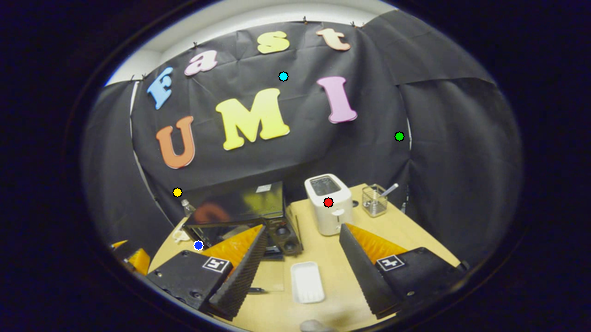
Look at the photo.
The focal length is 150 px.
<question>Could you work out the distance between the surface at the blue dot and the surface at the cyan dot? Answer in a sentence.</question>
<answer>Taking depth into account, the surface at the blue dot and the surface at the cyan dot are 94.1 cm apart.</answer>
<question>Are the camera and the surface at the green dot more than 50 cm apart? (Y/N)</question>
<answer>Y</answer>
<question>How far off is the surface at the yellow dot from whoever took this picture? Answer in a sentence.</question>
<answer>The surface at the yellow dot appears at a camera distance of 70.8 cm.</answer>
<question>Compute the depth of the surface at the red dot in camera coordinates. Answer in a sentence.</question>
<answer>In camera coordinates, the surface at the red dot has a depth of 41.0 cm.</answer>
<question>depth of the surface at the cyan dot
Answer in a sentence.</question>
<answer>Relative to the camera, the surface at the cyan dot sits at a depth of 65.3 cm.</answer>
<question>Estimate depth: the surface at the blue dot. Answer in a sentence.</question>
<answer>Looking through the camera, the surface at the blue dot is about 33.5 cm away.</answer>
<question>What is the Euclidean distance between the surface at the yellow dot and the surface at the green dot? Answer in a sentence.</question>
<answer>Measured point to point, the surface at the yellow dot and the surface at the green dot are 148.5 cm apart.</answer>
